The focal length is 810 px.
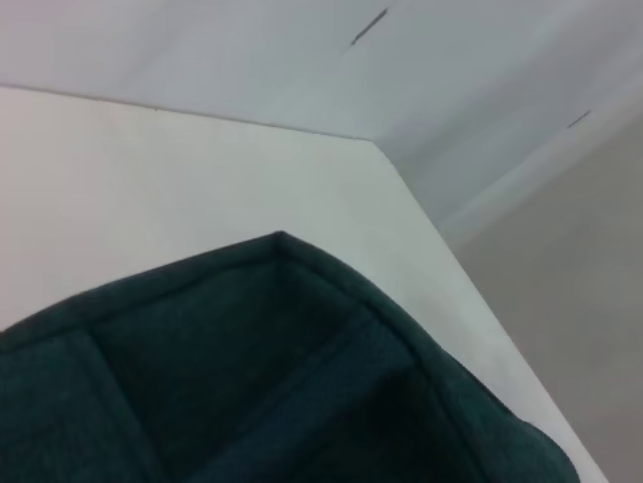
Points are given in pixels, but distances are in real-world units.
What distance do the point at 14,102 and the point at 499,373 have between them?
505mm

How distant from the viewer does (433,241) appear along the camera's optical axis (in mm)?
854

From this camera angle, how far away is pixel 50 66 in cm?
48.2

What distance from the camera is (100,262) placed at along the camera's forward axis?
0.456 meters

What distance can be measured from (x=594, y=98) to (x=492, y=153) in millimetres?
171

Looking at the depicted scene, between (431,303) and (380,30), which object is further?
(431,303)

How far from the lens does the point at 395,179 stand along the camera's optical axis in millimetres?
871

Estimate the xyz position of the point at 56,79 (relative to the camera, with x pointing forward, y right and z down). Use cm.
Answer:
(49.7, -15.9, -9.7)

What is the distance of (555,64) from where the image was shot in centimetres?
95.1

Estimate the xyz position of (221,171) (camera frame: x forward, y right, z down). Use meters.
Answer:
(0.608, -0.074, -0.052)

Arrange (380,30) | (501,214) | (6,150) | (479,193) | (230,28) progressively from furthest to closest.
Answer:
(501,214) > (479,193) > (380,30) > (230,28) > (6,150)

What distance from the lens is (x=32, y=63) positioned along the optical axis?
47.3 cm

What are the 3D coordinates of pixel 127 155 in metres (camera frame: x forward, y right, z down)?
(0.531, -0.125, -0.055)

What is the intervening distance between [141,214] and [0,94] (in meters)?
0.104

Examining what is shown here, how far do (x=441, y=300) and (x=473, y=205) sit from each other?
2.063ft

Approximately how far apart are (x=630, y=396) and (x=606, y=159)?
42.8cm

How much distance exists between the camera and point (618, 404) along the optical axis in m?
1.474

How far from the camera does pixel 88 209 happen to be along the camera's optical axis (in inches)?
18.67

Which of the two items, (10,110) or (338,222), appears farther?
(338,222)

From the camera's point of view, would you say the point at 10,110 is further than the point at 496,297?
No

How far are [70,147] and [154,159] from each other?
7.0cm

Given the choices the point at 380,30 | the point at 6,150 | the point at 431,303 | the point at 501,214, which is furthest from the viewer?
the point at 501,214

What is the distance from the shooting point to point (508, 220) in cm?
154.4
